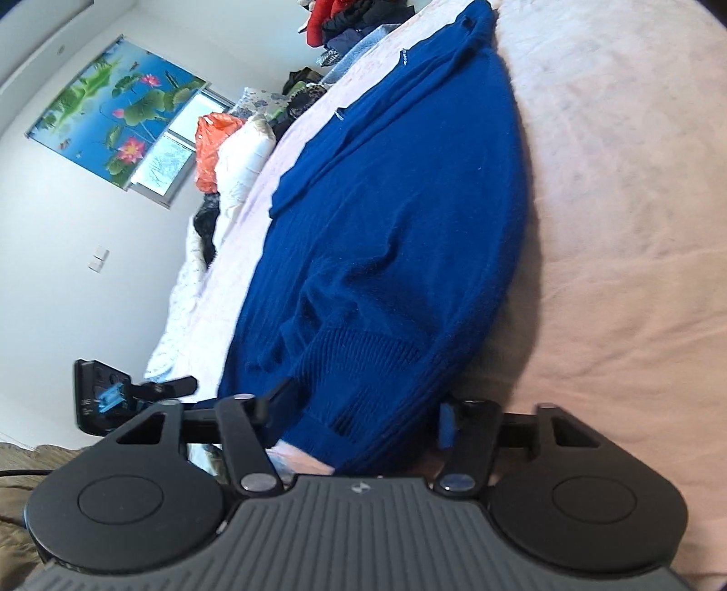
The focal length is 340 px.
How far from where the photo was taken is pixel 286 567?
3.6cm

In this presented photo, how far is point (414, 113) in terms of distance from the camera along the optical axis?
11.92 inches

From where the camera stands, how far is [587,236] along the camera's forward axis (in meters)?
0.126

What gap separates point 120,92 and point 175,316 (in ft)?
7.106

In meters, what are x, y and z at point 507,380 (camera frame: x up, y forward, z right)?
(-0.034, 0.134, 0.064)

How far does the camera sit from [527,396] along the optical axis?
0.403 feet

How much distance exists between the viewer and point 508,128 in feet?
0.605

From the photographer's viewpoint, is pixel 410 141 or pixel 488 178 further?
pixel 410 141

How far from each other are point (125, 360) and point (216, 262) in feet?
5.175

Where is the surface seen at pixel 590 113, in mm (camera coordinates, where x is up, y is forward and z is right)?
(111, 142, 136)

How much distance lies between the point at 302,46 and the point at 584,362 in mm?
3109

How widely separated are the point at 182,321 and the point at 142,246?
53.97 inches

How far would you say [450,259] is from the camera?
18.0 centimetres

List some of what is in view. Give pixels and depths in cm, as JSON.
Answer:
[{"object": "orange bag", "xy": [211, 145], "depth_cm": 125.0}, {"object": "sweater", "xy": [409, 218], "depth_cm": 22.6}]

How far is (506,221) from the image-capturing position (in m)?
0.153

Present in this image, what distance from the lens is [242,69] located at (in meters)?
2.454

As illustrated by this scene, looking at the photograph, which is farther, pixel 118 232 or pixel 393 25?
pixel 118 232

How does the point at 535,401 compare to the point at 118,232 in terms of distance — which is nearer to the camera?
the point at 535,401
